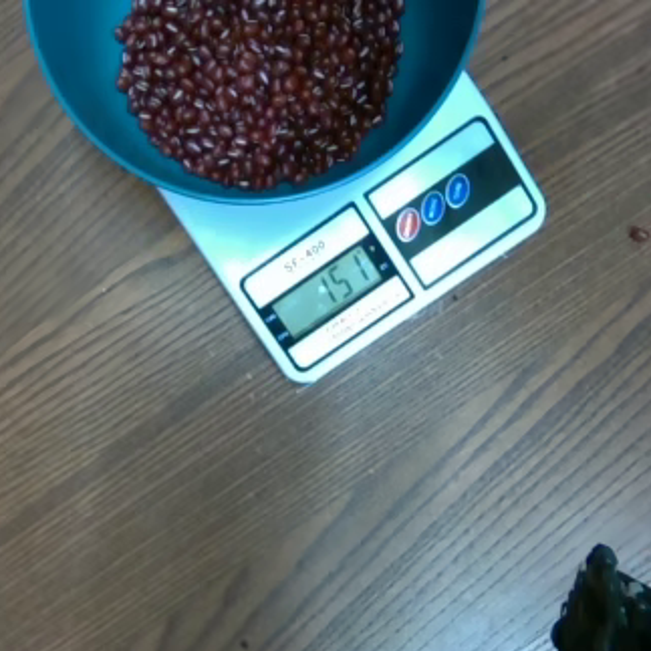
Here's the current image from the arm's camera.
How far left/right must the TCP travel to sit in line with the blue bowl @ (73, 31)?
Left: 79mm
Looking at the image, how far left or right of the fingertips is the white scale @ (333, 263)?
Right: 33mm
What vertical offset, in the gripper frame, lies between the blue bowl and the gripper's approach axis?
Up: 78mm
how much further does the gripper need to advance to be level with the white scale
About 239mm
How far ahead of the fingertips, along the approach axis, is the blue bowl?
About 228mm
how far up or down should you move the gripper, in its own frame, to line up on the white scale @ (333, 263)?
Down: 25mm
